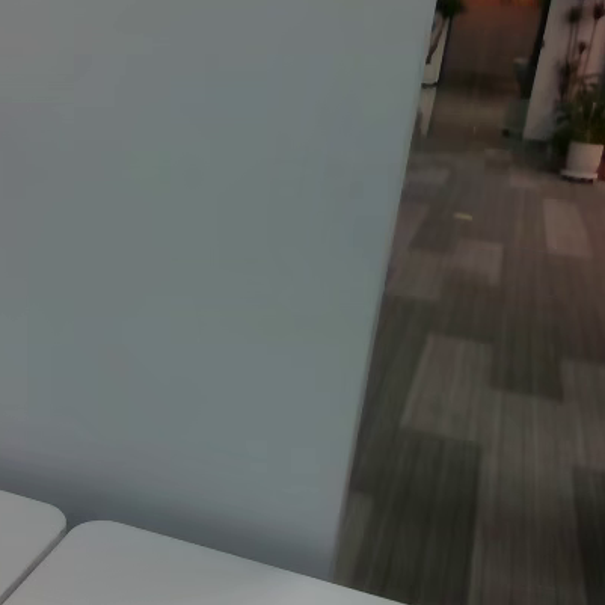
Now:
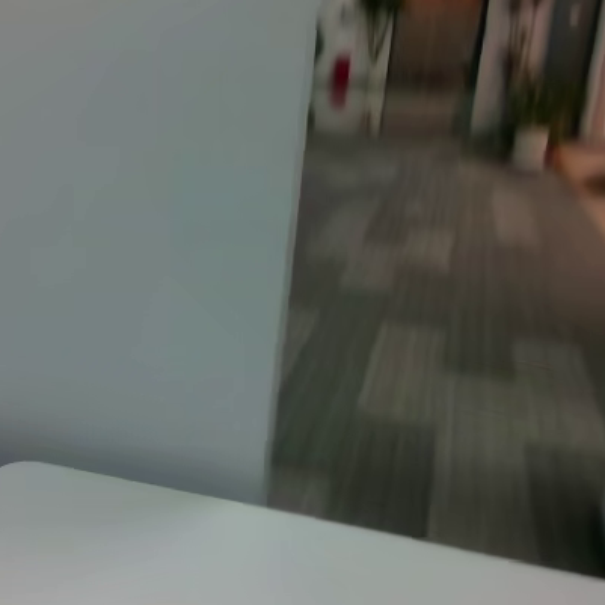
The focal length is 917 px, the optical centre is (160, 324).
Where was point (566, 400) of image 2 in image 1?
out of view
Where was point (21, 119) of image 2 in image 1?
[112, 195]
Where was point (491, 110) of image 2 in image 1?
[544, 120]
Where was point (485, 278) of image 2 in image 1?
[534, 292]
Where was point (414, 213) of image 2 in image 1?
[462, 221]
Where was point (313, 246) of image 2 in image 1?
hidden
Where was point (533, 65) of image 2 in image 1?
[590, 78]
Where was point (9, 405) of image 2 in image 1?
[86, 460]
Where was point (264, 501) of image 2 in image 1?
[333, 569]
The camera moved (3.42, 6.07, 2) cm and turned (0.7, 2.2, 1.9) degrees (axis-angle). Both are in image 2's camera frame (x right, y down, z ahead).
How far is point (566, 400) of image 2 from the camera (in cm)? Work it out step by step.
Same point in image 1: out of view, so can't triangulate
Estimated depth ≈ 267.5 cm
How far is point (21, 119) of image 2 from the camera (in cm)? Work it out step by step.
Same point in image 1: (112, 195)
Lens distortion: small
Without the rotation = (112, 195) rotated by (-0.7, -2.2, -1.9) degrees = (73, 208)
Parallax in y = 208 - 119 = 89 px
Pixels from centre = 208 - 324 = -116 px
Depth = (focal length * move down - pixels from centre * move ahead) / parallax = (917 * 6.07 - (-116) * 2) / 89 = (5566.19 - (-232)) / 89 = 5798.19 / 89 = 65.1 cm
